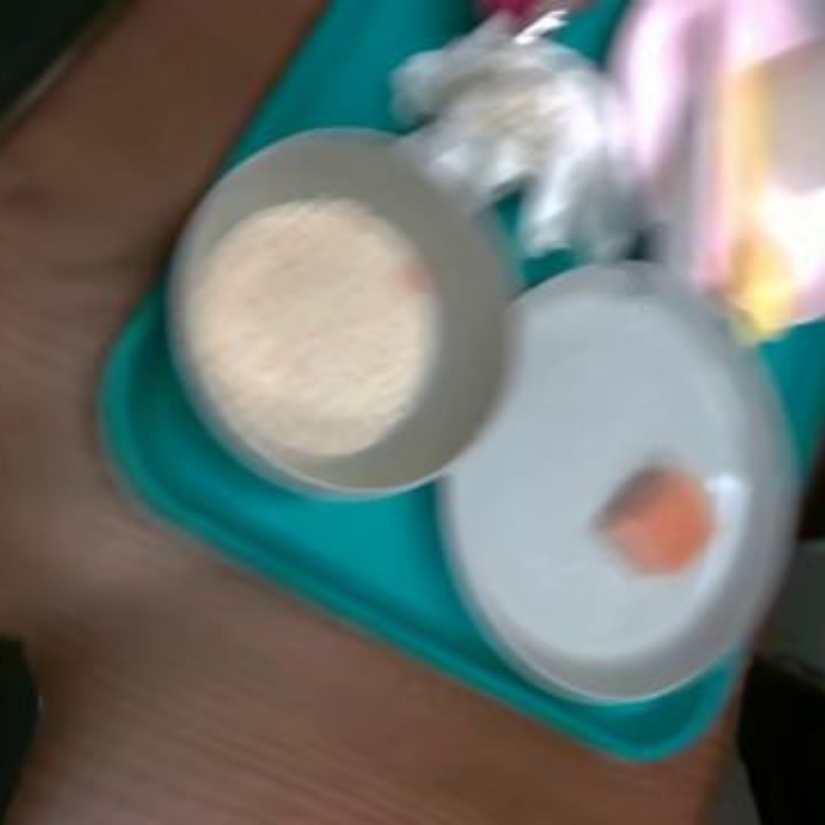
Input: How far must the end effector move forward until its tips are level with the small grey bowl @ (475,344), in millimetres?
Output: 192 millimetres.
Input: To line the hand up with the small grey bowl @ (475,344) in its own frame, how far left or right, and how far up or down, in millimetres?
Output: 32 millimetres right, then 28 millimetres down.
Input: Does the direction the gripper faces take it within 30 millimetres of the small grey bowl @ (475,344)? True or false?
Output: False.
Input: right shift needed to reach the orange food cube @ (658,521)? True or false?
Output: True.
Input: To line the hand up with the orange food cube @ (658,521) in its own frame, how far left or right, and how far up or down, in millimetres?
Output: 114 millimetres right, then 107 millimetres down.
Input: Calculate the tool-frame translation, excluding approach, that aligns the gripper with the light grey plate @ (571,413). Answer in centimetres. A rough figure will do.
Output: 8 centimetres right, then 7 centimetres down.
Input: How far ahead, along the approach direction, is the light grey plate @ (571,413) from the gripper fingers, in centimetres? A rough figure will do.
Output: 22 centimetres.
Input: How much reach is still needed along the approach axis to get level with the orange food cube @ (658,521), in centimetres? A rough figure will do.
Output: 19 centimetres.
